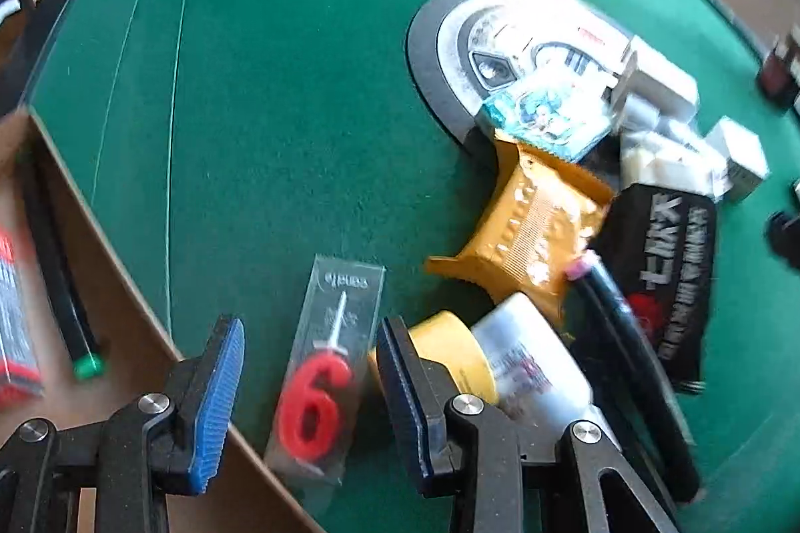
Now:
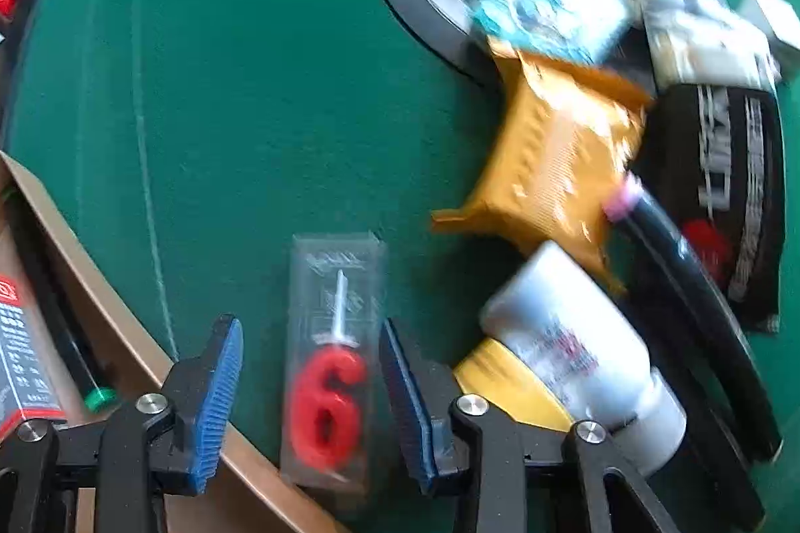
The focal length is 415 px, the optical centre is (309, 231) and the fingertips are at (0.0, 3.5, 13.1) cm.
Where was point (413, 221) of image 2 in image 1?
[406, 259]
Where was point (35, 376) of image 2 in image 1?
[19, 333]
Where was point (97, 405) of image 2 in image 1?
[87, 375]
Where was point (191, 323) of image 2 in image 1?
[191, 312]
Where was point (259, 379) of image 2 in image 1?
[250, 373]
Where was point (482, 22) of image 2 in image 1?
[490, 111]
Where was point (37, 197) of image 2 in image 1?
[62, 164]
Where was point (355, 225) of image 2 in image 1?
[355, 254]
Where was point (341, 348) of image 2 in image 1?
[334, 354]
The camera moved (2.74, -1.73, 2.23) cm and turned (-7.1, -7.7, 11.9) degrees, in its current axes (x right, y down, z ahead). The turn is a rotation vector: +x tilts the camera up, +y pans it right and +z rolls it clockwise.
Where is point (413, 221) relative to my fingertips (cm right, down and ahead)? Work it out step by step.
Match in image 1: (406, 259)
Lens distortion: small
Without the rotation = (406, 259) rotated by (7.1, 7.7, -11.9) degrees = (466, 180)
Parallax in x = 466 - 413 = 53 px
Pixels from centre = 466 - 309 = 157 px
Depth = (focal length × move right - pixels from centre × move ahead) / parallax = (415 × 2.74 - 157 × 2.23) / 53 = (1137.1 - 350.11) / 53 = 786.99 / 53 = 14.8 cm
Right of the camera = (x - centre x) × depth / focal length = (413 - 309) × 14.8 / 415 = 3.7 cm
Down from the camera = (y - centre y) × depth / focal length = (221 - 231) × 14.8 / 415 = -0.4 cm
From the fingertips = (right, down, depth) - fingertips = (3.7, -0.4, 14.8) - (0.0, 3.5, 13.1) = (3.7, -3.9, 1.7) cm
Between the fingers? no
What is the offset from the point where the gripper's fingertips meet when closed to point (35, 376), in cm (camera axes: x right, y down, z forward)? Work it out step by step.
Match in image 1: (19, 333)
Lens distortion: too large to triangulate
Estimated depth ≈ 15.3 cm
Right of the camera ≈ -12.7 cm
Down from the camera ≈ 6.7 cm
From the fingertips = (right, down, depth) - fingertips = (-12.7, 6.7, 15.3) - (0.0, 3.5, 13.1) = (-12.7, 3.2, 2.2) cm
Between the fingers? no
